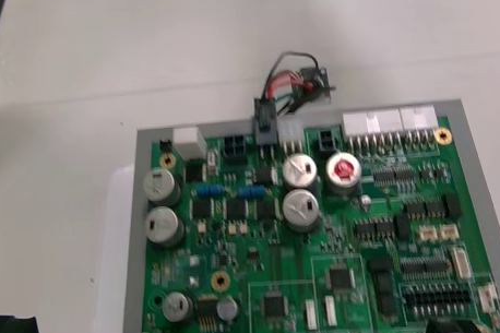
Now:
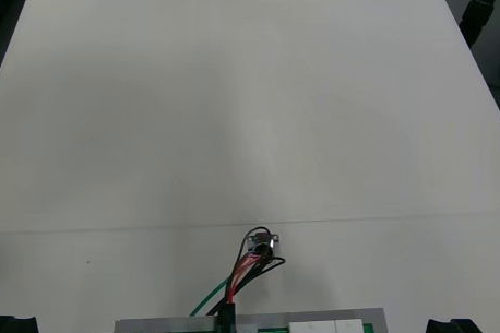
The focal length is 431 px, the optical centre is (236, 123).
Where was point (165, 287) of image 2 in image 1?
hidden
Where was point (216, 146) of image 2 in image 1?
[253, 2]
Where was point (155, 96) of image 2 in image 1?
out of view
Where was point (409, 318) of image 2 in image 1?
[485, 159]
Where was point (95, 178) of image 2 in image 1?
[124, 44]
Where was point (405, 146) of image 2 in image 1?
out of view
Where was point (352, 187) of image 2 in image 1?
[411, 29]
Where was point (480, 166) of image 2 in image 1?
out of view
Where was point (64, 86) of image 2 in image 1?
out of view
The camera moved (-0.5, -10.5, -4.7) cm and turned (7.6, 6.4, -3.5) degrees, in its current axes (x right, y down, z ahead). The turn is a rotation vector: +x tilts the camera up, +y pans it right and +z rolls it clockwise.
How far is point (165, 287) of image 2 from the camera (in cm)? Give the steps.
Same point in image 1: hidden, so can't triangulate
Estimated depth ~ 45.8 cm
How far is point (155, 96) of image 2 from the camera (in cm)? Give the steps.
Same point in image 1: out of view, so can't triangulate
Estimated depth ~ 61.3 cm
